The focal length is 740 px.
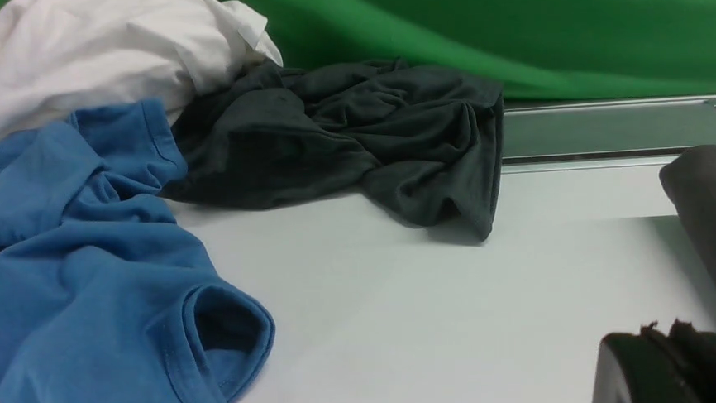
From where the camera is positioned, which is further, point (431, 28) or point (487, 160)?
point (431, 28)

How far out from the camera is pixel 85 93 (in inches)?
19.56

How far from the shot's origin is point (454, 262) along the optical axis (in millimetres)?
437

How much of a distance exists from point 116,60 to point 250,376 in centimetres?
25.6

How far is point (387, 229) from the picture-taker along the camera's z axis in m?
0.47

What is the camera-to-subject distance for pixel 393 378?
35.6 cm

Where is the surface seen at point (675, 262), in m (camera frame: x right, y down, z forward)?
(0.182, 0.035, 0.426)

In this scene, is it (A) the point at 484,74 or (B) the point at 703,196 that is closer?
(B) the point at 703,196

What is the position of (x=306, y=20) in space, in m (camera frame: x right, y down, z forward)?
(-0.041, -0.146, 0.602)

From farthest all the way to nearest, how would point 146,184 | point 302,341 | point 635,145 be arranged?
point 635,145 > point 146,184 > point 302,341

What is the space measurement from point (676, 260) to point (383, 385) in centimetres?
19.5

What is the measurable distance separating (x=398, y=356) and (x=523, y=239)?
0.13m

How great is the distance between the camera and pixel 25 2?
51.6cm

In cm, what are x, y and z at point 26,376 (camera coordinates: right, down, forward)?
(-13.5, 7.2, 31.0)

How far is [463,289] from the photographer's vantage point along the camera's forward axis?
41.4 centimetres

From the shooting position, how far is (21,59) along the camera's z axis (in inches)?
19.38

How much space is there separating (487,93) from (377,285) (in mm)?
208

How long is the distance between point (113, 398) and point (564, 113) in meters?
0.44

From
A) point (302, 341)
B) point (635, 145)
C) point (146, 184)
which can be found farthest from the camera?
point (635, 145)

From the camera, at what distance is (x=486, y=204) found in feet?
1.55

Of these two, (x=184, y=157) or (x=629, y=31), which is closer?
(x=184, y=157)

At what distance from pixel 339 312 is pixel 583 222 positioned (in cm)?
17.3

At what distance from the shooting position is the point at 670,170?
17.75 inches
